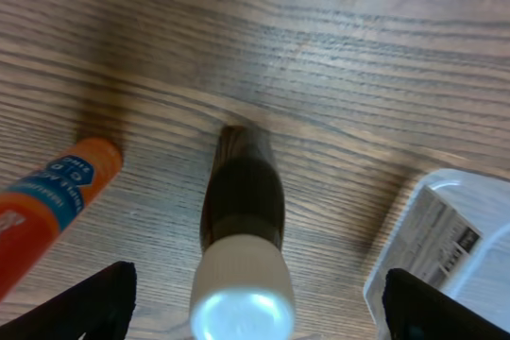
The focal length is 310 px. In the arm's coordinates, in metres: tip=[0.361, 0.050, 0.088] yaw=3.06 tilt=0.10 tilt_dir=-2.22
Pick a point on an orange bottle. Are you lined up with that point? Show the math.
Orange bottle: pixel (8, 229)
Going straight down, the gripper lands at: (255, 279)
Offset right in the picture: about -0.080 m
Offset up in the picture: about 0.012 m
Picture right, in the arm's axes = (cos(yaw), sin(yaw)) = (cos(3.06), sin(3.06)) = (-0.997, 0.082)
Picture up, in the arm's axes = (-sin(yaw), cos(yaw)) = (-0.082, -0.997)
Move = offset right * picture right + offset up * picture up = -0.080 * (-0.997, 0.082) + 0.012 * (-0.082, -0.997) = (0.079, -0.019) m
New position = tip + move = (0.361, 0.050) + (0.079, -0.019) = (0.440, 0.031) m
Length of the move = sqrt(0.079^2 + (-0.019)^2) = 0.081 m
Lined up (within 0.02 m)? 0.081 >= 0.02, so no
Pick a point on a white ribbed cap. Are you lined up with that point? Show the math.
White ribbed cap: pixel (242, 297)
Going straight down, the gripper lands at: (255, 279)
Offset right in the picture: about -0.005 m
Offset up in the picture: about 0.010 m (measured in the arm's xy plane; from this camera angle, the point appears below the landing spot)
Picture right, in the arm's axes = (cos(yaw), sin(yaw)) = (cos(3.06), sin(3.06)) = (-0.997, 0.082)
Picture up, in the arm's axes = (-sin(yaw), cos(yaw)) = (-0.082, -0.997)
Move = offset right * picture right + offset up * picture up = -0.005 * (-0.997, 0.082) + 0.010 * (-0.082, -0.997) = (0.004, -0.010) m
New position = tip + move = (0.361, 0.050) + (0.004, -0.010) = (0.365, 0.040) m
Length of the move = sqrt(0.004^2 + (-0.010)^2) = 0.011 m
Lined up (within 0.02 m)? 0.011 < 0.02, so yes
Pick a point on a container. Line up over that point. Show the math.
Container: pixel (475, 237)
Going straight down, the gripper lands at: (255, 279)
Offset right in the picture: about 0.097 m
Offset up in the picture: about -0.008 m (measured in the arm's xy plane; from this camera angle, the point appears above the landing spot)
Picture right, in the arm's axes = (cos(yaw), sin(yaw)) = (cos(3.06), sin(3.06)) = (-0.997, 0.082)
Picture up, in the arm's axes = (-sin(yaw), cos(yaw)) = (-0.082, -0.997)
Move = offset right * picture right + offset up * picture up = 0.097 * (-0.997, 0.082) + (-0.008) * (-0.082, -0.997) = (-0.096, 0.016) m
New position = tip + move = (0.361, 0.050) + (-0.096, 0.016) = (0.265, 0.066) m
Length of the move = sqrt((-0.096)^2 + 0.016^2) = 0.097 m
Lined up to begin with (within 0.02 m)? 0.097 >= 0.02, so no
